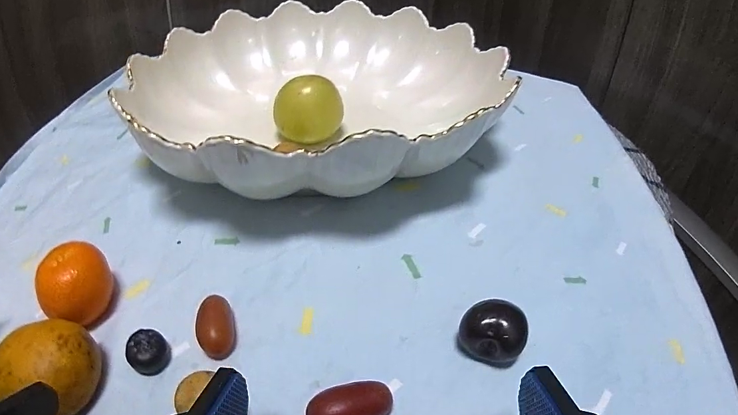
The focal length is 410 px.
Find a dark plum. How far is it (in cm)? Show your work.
Location: (493, 331)
Edge pixels: (482, 363), (503, 300)
Apparent size = sqrt((503 - 482)**2 + (363 - 300)**2) = 66 px
True size ~ 2.8 cm
Depth = focal length * true size / apparent size = 410 * 2.8 / 66 = 17.4 cm
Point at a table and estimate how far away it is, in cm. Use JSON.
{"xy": [659, 278], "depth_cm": 20.4}
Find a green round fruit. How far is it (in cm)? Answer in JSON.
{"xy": [308, 108], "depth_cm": 24.7}
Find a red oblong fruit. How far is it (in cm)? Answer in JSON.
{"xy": [350, 408], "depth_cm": 14.1}
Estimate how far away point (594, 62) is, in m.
0.392
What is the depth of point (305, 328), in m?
0.179
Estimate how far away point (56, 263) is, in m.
0.151
